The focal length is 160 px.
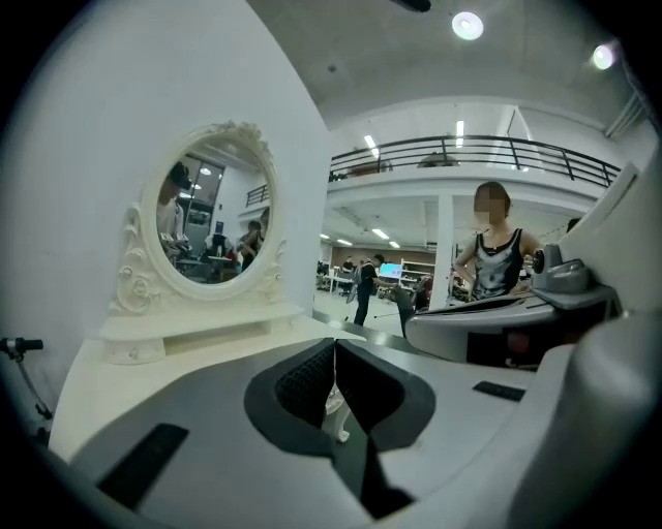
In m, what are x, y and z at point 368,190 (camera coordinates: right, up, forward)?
(0.673, 1.361, 2.748)

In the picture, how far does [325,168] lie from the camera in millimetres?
977

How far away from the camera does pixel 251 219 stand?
0.615 meters

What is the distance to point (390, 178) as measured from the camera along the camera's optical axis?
248.3 centimetres

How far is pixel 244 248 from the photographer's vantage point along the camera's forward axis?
0.601 m

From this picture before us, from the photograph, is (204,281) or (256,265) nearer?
(204,281)

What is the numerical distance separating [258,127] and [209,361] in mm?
840

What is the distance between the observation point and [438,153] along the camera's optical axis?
88.12 inches

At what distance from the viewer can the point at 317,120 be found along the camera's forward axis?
827 mm

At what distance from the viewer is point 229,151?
1.511ft

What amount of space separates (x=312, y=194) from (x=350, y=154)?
10.358 ft

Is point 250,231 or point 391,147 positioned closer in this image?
point 250,231

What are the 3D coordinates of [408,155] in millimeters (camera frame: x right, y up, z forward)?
(1528, 2192, 2636)

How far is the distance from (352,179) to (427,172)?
141.4 centimetres

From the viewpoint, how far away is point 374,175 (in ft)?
8.694

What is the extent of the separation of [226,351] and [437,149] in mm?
3943

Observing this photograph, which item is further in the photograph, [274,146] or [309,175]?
[309,175]
